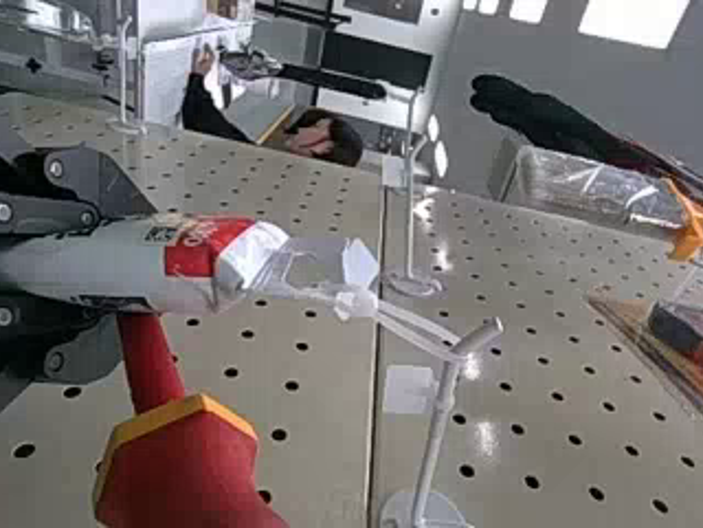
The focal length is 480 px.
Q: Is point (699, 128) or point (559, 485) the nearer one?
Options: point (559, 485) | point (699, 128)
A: point (559, 485)
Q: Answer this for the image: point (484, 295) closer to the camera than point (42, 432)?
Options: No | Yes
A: No
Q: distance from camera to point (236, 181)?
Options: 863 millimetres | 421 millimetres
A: 421 millimetres
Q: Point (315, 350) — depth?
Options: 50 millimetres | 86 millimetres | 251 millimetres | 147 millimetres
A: 251 millimetres
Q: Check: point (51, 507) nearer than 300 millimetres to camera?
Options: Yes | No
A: Yes
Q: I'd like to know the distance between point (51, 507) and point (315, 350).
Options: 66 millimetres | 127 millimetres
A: 127 millimetres
